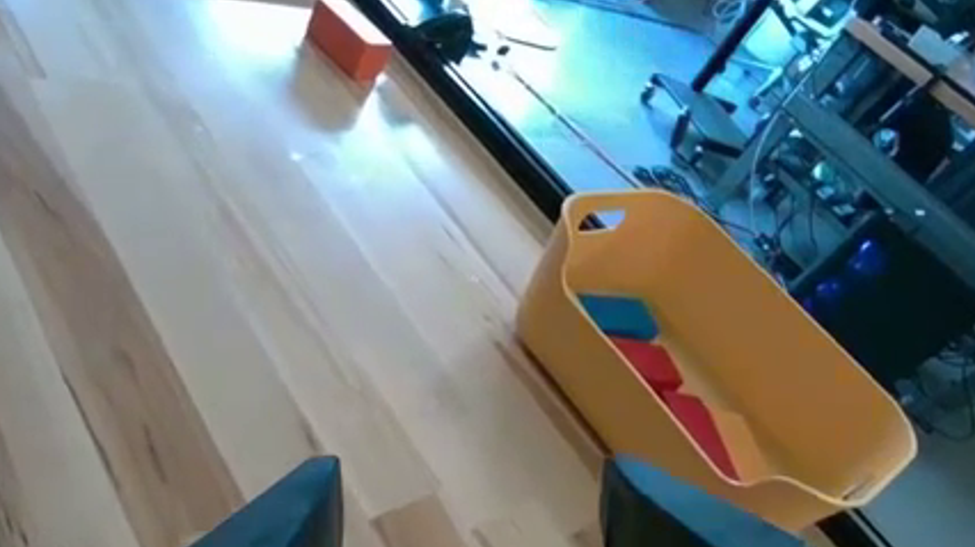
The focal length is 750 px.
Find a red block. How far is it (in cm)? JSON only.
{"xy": [342, 33], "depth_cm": 54.7}
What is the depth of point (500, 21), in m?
3.42
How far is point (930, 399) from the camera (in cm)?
256.5
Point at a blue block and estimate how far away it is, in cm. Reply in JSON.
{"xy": [621, 319], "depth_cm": 46.4}
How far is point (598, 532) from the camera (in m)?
0.36
